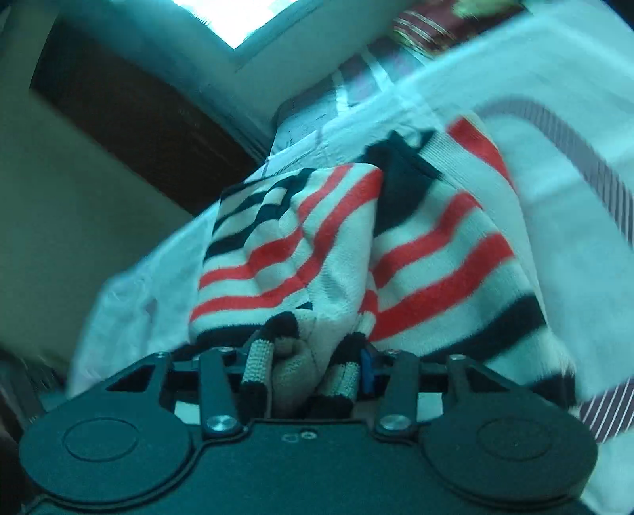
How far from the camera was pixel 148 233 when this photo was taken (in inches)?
82.77

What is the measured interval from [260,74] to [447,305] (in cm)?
183.0

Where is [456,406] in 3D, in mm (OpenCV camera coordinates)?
(36, 34, 61)

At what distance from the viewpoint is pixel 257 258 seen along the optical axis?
7.63 inches

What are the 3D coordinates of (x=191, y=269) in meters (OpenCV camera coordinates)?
(-0.180, -0.002, 0.421)

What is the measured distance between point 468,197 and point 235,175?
2136mm

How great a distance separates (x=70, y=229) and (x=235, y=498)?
230.7 cm

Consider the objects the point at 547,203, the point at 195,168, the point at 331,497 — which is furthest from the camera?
the point at 195,168

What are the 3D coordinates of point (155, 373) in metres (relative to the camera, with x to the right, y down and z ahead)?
(-0.045, 0.030, 0.074)

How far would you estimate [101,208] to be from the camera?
1.800m

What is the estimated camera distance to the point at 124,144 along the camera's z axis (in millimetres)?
1823

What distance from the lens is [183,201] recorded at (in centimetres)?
231.3

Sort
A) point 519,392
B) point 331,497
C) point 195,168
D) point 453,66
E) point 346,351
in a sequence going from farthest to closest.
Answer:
point 195,168 > point 453,66 > point 346,351 > point 519,392 > point 331,497

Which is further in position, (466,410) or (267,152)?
(267,152)

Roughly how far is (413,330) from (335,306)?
54 mm

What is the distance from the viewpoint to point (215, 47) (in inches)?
52.22

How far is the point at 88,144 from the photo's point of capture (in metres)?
1.746

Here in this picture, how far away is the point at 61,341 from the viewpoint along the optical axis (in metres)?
1.356

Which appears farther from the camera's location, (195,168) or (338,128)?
(195,168)

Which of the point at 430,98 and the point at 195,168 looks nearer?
the point at 430,98

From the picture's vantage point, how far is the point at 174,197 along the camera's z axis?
2.272 meters

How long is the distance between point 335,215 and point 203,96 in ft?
5.704

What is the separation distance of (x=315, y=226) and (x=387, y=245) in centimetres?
4.9
